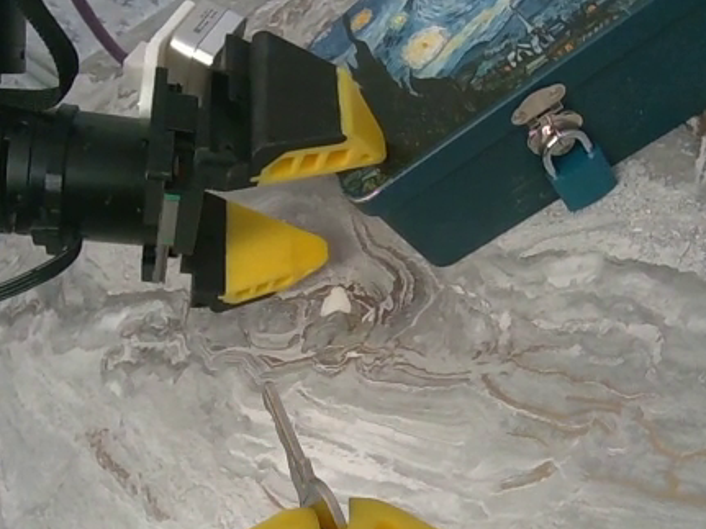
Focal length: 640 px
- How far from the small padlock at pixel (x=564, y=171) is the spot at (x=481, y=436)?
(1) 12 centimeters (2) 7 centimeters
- 1
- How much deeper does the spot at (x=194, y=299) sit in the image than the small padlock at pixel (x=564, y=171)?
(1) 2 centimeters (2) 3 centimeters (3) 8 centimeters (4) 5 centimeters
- 4
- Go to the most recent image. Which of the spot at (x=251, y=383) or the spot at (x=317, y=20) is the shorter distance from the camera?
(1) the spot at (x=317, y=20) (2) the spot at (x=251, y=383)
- 2
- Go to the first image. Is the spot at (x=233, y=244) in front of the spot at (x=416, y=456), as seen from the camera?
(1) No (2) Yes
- 1
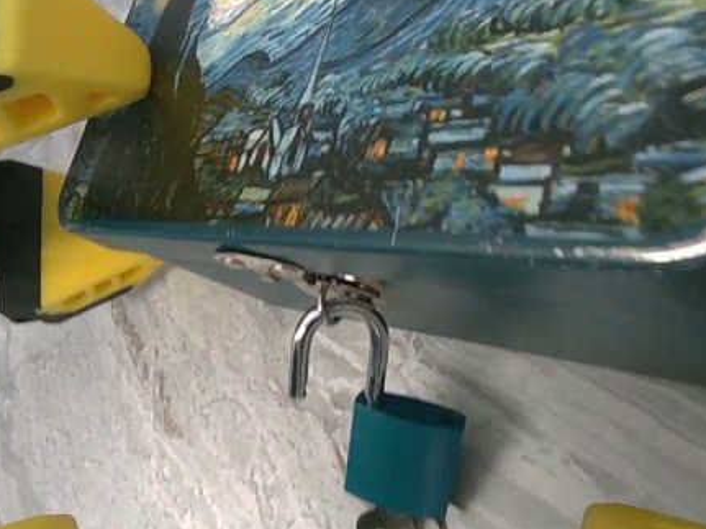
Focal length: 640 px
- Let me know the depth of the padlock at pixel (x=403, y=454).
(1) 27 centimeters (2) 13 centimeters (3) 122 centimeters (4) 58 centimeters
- 2
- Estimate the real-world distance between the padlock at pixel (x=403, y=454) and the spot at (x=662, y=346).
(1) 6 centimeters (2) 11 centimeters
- 1
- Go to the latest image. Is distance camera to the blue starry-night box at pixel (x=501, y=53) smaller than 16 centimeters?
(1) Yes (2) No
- 1
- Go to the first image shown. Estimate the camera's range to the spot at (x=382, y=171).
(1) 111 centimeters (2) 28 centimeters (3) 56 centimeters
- 2
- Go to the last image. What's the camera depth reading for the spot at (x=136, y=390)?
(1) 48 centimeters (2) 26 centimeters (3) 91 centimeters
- 2
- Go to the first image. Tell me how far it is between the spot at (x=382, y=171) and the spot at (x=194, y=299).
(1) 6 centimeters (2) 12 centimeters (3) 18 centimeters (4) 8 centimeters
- 2
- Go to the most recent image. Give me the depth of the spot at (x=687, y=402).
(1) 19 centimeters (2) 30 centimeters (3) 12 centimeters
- 3
